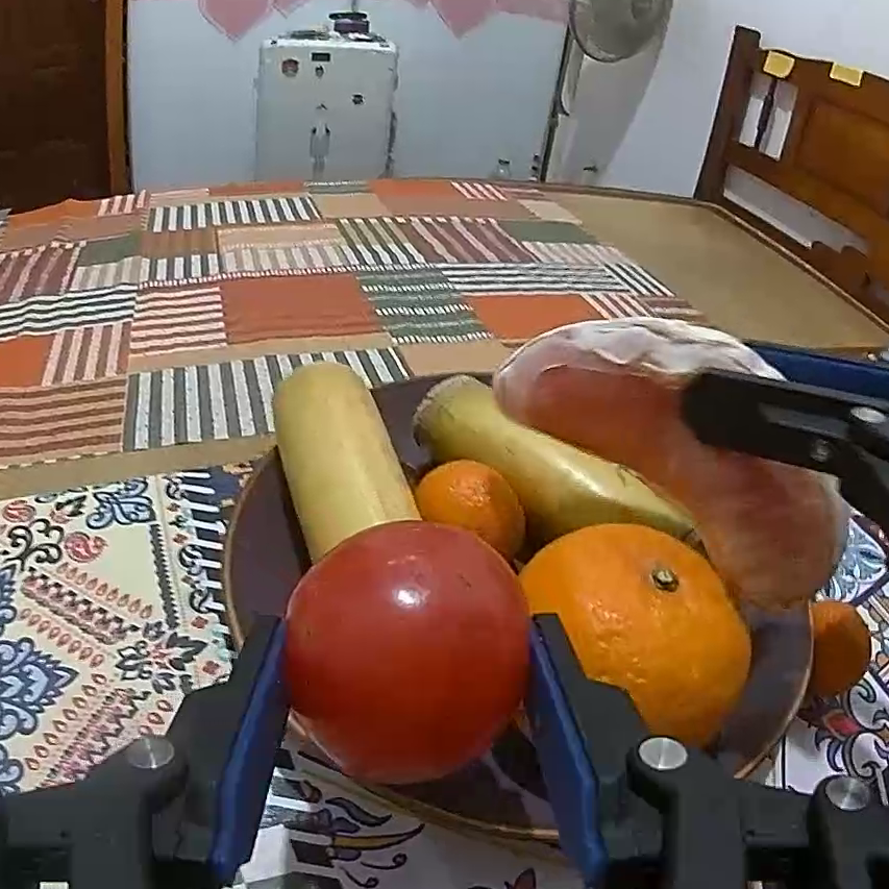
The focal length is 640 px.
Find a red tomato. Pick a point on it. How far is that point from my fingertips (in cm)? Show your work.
Where the fingertips would meet: at (409, 635), depth ≈ 13.1 cm
Red tomato: at (411, 622), depth ≈ 10.1 cm
Ahead = object depth − fingertip depth = 10.1 − 13.1 = -3.0 cm
Right of the fingertips ≈ 0.0 cm
Down from the fingertips ≈ -1.0 cm
Distance = √(ahead² + right² + down²) = √((-3.0)² + 0.0² + (-1.0)²) = 3.2 cm
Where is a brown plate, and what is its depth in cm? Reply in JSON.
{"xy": [498, 796], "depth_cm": 13.9}
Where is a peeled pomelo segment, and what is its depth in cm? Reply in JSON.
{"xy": [602, 387], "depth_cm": 15.6}
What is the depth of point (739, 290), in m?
1.013
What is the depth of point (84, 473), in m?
0.500
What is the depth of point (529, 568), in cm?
15.3
